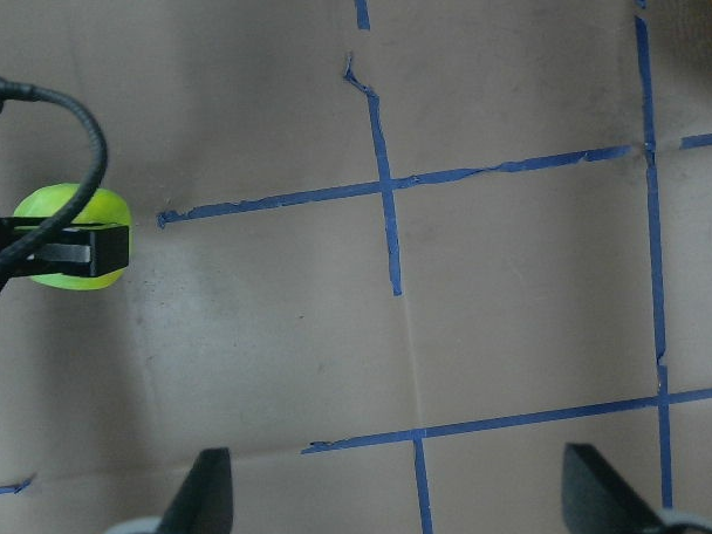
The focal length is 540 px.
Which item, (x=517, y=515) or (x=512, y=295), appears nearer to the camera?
(x=512, y=295)

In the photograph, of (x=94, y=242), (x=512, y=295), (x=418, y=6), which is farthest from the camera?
(x=512, y=295)

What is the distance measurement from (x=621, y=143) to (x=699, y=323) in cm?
18.7

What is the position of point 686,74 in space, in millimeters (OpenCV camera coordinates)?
(289, -169, 467)

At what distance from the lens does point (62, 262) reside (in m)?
0.30

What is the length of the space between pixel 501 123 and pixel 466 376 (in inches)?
9.23

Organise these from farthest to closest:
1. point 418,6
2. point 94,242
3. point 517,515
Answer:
point 517,515 → point 418,6 → point 94,242

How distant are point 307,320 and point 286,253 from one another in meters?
0.07

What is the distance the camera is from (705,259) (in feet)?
1.62

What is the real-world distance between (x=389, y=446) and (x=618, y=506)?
0.43 m

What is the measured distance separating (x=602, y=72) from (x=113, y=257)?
0.42 m

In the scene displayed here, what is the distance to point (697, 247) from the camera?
0.49 meters

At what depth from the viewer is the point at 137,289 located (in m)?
0.50

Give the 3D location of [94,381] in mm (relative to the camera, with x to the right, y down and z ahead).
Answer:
(-247, 108, 514)

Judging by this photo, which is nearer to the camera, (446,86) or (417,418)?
(446,86)

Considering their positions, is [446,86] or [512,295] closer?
[446,86]

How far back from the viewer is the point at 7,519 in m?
0.54

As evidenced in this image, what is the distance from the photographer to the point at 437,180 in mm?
483

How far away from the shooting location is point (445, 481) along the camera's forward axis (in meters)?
0.53

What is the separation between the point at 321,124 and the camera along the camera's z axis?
474 millimetres

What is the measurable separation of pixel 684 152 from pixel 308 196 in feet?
1.11

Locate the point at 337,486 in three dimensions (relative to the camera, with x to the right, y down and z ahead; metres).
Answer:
(-0.018, 0.214, 0.532)

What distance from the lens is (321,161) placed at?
479 mm
